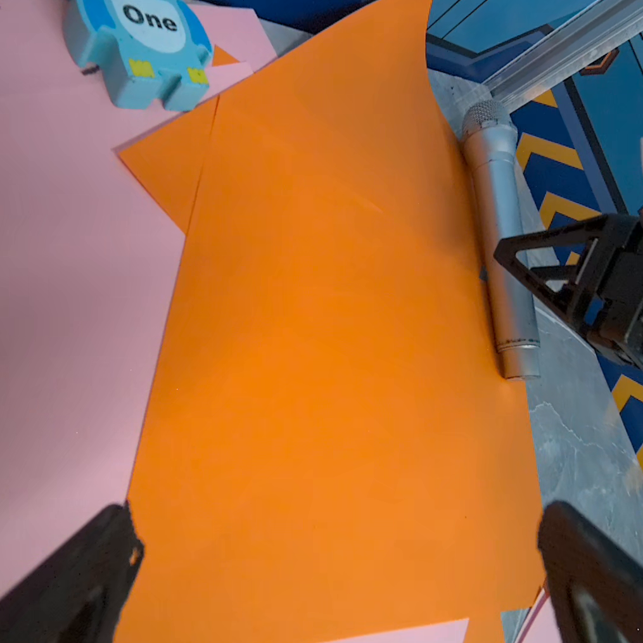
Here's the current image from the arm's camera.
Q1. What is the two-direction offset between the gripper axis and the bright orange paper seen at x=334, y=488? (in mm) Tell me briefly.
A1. Go 3 mm left and 72 mm down.

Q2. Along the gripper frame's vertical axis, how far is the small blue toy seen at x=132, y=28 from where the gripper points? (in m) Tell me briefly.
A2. It's 0.096 m up in the gripper's frame.

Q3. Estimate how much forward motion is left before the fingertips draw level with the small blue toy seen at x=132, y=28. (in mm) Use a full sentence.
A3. Along the tool axis, the small blue toy seen at x=132, y=28 sits beyond the tool tip by 127 mm.

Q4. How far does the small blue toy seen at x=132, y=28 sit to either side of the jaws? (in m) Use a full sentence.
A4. Measured sideways from the fingers, the position of the small blue toy seen at x=132, y=28 is 0.080 m left.

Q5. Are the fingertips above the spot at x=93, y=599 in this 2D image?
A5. Yes.

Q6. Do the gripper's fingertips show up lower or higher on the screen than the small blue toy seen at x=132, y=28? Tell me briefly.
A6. In the picture, the gripper's fingertips appear lower than the small blue toy seen at x=132, y=28.

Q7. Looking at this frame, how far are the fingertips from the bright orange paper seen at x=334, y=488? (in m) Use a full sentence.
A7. The straight-line distance between the gripper tips and the bright orange paper seen at x=334, y=488 is 0.100 m.

